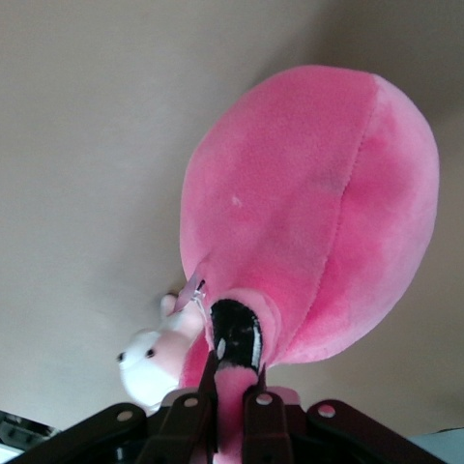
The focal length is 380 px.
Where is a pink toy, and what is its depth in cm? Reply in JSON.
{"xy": [309, 195], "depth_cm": 16.4}
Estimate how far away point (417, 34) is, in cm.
29.4
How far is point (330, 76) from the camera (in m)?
0.18
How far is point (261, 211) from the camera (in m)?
0.17
